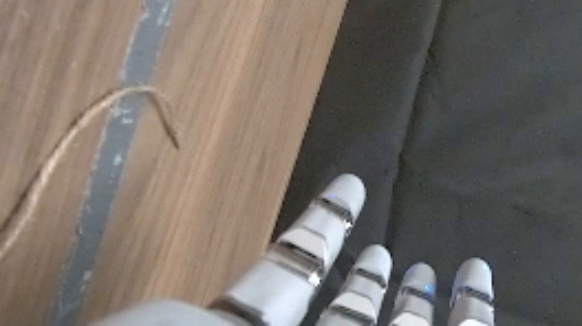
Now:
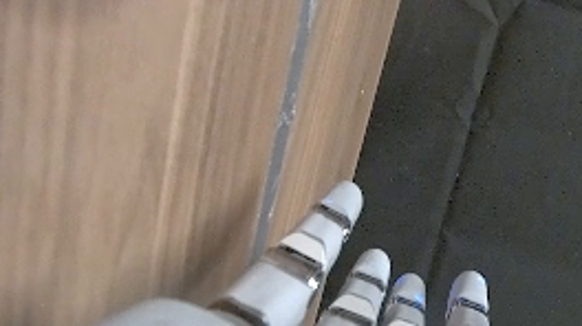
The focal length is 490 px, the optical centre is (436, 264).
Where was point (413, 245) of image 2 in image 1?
out of view
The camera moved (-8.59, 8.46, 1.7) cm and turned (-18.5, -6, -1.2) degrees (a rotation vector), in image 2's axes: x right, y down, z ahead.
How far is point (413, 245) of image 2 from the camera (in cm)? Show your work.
In image 1: out of view, so can't triangulate
Depth ≈ 53.3 cm
